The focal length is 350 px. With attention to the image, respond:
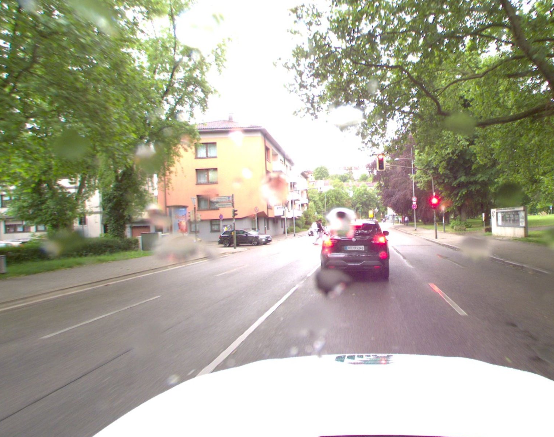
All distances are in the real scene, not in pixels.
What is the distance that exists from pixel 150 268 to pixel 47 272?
3.35m

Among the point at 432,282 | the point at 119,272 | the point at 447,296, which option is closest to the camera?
the point at 447,296

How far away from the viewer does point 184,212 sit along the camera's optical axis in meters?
27.4

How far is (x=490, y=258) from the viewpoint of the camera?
482 inches

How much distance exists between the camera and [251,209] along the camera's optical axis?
39.7 m

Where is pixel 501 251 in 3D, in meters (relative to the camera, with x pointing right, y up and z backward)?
(9.24, -1.36, -12.91)

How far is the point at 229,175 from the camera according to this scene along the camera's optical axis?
40.2m

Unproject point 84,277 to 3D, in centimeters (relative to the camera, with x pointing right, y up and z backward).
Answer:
(-590, -188, -1309)

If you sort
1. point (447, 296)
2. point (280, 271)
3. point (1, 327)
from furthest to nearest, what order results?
point (280, 271) → point (1, 327) → point (447, 296)

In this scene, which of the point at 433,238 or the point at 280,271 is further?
the point at 433,238

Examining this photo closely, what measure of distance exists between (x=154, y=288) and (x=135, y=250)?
13.8 meters

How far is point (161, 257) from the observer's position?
19.2 m

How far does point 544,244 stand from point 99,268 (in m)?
18.3

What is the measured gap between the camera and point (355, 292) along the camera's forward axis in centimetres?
772

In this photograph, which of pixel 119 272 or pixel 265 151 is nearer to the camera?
pixel 119 272

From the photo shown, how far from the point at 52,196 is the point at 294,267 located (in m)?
20.4

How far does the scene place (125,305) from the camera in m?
8.21

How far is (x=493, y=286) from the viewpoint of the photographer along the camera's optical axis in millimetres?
7108

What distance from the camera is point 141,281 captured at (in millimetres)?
12313

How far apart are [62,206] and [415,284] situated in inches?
949

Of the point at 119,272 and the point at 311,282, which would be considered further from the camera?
the point at 119,272

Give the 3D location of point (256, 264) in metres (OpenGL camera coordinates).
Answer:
(-0.68, -1.80, -14.53)

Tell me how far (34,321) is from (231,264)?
8104mm
